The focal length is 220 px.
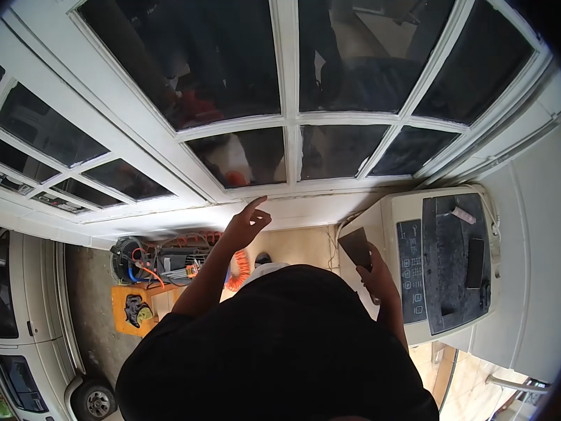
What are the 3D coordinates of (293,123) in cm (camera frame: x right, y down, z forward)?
(2.6, -15.9, 37.4)

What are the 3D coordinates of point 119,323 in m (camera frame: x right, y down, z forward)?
(-0.870, 0.617, 0.812)

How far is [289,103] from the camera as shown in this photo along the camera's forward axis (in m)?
0.32

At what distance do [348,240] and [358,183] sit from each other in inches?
10.94

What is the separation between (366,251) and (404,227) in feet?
0.63

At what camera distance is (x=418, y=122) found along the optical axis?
362mm

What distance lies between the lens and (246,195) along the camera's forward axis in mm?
747

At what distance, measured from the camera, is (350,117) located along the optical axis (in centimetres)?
36.5

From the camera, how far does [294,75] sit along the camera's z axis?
259 mm

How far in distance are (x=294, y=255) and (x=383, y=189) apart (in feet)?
2.60

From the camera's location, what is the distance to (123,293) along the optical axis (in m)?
0.85

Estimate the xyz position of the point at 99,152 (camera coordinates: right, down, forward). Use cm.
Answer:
(-40.2, -13.8, 34.7)

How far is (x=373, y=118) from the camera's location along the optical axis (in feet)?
1.20

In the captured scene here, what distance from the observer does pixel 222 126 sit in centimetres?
36.6

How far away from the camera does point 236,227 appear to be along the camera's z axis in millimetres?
472

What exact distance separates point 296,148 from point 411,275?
19.36 inches

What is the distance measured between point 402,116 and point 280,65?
26.3cm

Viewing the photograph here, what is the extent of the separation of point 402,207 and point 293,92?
49.3 cm
